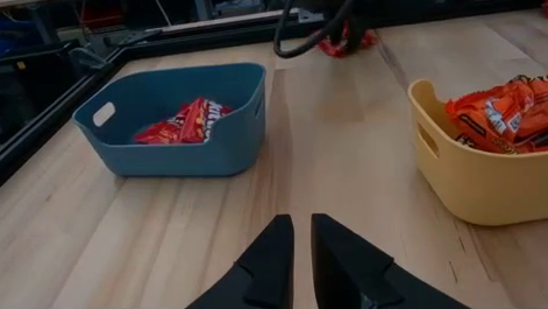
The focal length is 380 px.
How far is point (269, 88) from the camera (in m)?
0.436
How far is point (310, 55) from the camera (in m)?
0.502
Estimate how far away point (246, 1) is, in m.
3.450
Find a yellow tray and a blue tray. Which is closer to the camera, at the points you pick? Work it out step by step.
Yellow tray: at (498, 190), depth ~ 19.7 cm
Blue tray: at (141, 98), depth ~ 37.6 cm
Depths: 19.7 < 37.6
Closer: yellow tray
